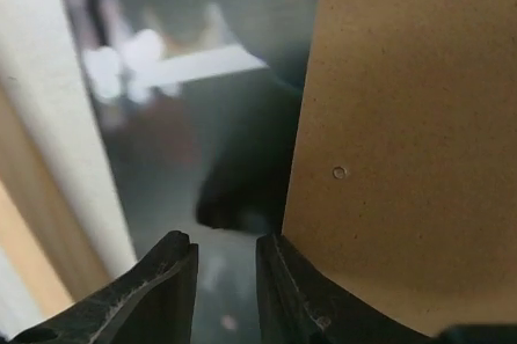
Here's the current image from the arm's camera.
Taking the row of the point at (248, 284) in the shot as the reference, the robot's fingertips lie above it.
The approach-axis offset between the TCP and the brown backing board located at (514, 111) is 0.4in.
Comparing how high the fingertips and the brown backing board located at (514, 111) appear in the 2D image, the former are lower.
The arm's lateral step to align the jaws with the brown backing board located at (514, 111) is 2.8in to the right.
